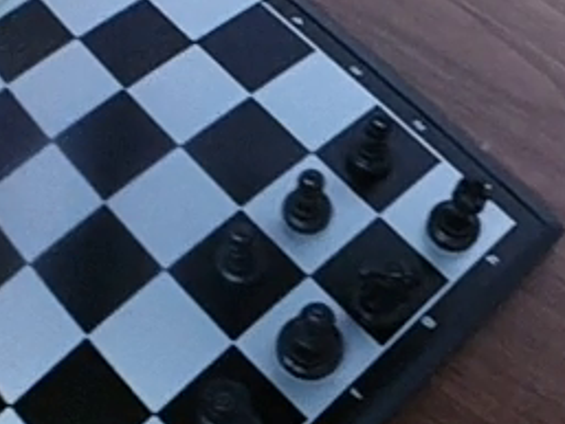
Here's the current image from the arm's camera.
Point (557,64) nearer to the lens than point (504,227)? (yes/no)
no
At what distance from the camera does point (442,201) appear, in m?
0.236
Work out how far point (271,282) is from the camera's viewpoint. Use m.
0.228
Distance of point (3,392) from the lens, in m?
0.210
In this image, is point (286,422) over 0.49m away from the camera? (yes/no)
no
